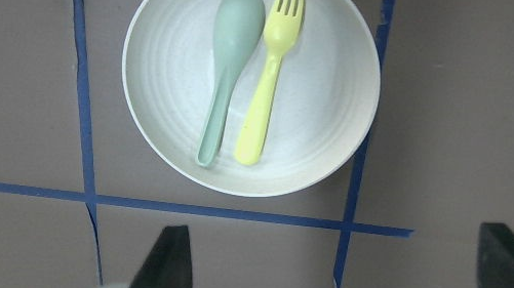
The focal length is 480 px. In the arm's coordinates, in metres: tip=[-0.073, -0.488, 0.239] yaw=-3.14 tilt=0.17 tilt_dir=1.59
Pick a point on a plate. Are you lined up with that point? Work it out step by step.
Plate: pixel (327, 87)
Spot straight below the gripper: (317, 55)
Offset right in the picture ≈ 0.008 m
Offset up in the picture ≈ -0.027 m
Picture right, in the arm's axes = (cos(yaw), sin(yaw)) = (cos(-3.14), sin(-3.14)) = (-1.000, -0.002)
Picture up, in the arm's axes = (-sin(yaw), cos(yaw)) = (0.002, -1.000)
Move = offset right × picture right + offset up × picture up = 0.008 × (-1.000, -0.002) + (-0.027) × (0.002, -1.000) = (-0.008, 0.027) m
Target = tip + move = (-0.073, -0.488) + (-0.008, 0.027) = (-0.081, -0.461) m
Length of the move = √((-0.008)² + 0.027²) = 0.028 m
Lined up (within 0.02 m)? 0.028 ≥ 0.02, so no
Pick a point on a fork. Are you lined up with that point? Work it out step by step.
Fork: pixel (282, 28)
Spot straight below the gripper: (317, 55)
Offset right in the picture ≈ -0.027 m
Offset up in the picture ≈ 0.026 m
Picture right, in the arm's axes = (cos(yaw), sin(yaw)) = (cos(-3.14), sin(-3.14)) = (-1.000, -0.002)
Picture up, in the arm's axes = (-sin(yaw), cos(yaw)) = (0.002, -1.000)
Move = offset right × picture right + offset up × picture up = -0.027 × (-1.000, -0.002) + 0.026 × (0.002, -1.000) = (0.027, -0.026) m
Target = tip + move = (-0.073, -0.488) + (0.027, -0.026) = (-0.046, -0.514) m
Length of the move = √(0.027² + (-0.026)²) = 0.037 m
Lined up (within 0.02 m)? 0.037 ≥ 0.02, so no
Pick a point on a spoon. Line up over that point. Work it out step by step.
Spoon: pixel (241, 10)
Spot straight below the gripper: (317, 55)
Offset right in the picture ≈ -0.058 m
Offset up in the picture ≈ 0.039 m
Picture right, in the arm's axes = (cos(yaw), sin(yaw)) = (cos(-3.14), sin(-3.14)) = (-1.000, -0.002)
Picture up, in the arm's axes = (-sin(yaw), cos(yaw)) = (0.002, -1.000)
Move = offset right × picture right + offset up × picture up = -0.058 × (-1.000, -0.002) + 0.039 × (0.002, -1.000) = (0.058, -0.039) m
Target = tip + move = (-0.073, -0.488) + (0.058, -0.039) = (-0.015, -0.527) m
Length of the move = √(0.058² + (-0.039)²) = 0.070 m
Lined up before moving (within 0.02 m)? 0.070 ≥ 0.02, so no
